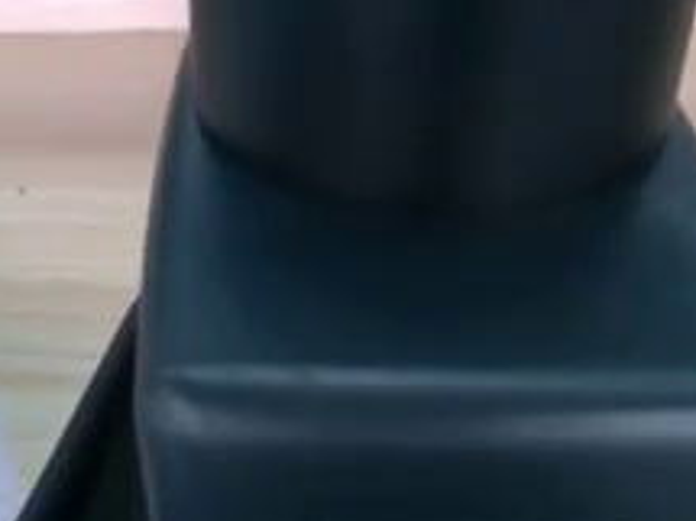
The spot at pixel (616, 202) is how far from the camera?
A: 4.9 in
B: 2.7 in
C: 9.2 in
=> B: 2.7 in
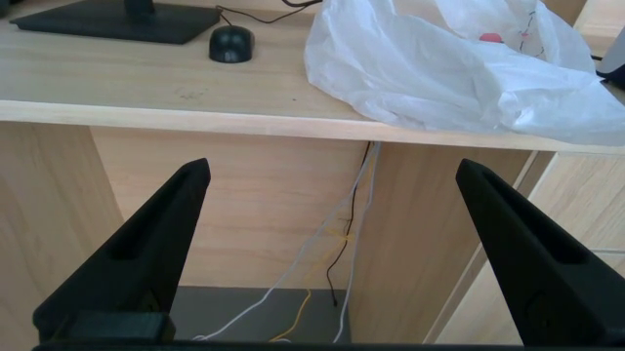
The spot at pixel (71, 328) is how far from the camera?
A: 0.9 in
B: 1.4 in
C: 2.4 in
D: 4.0 in
=> C: 2.4 in
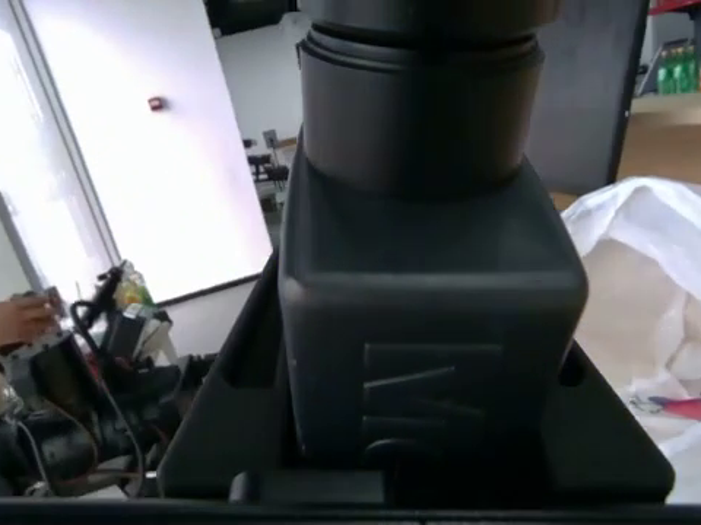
The spot at pixel (454, 442) is how far from the camera?
A: 1.3 in
B: 2.8 in
C: 13.0 in
D: 6.0 in
=> B: 2.8 in
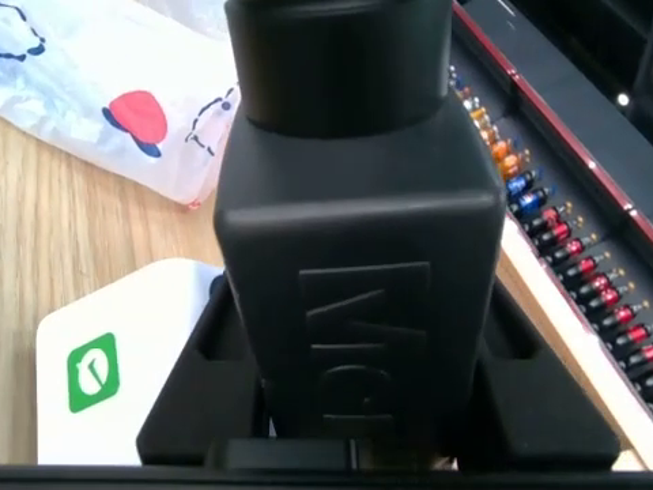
The spot at pixel (597, 428) is how far from the camera?
A: 2.7 in
B: 1.3 in
C: 1.0 in
D: 1.9 in
=> A: 2.7 in
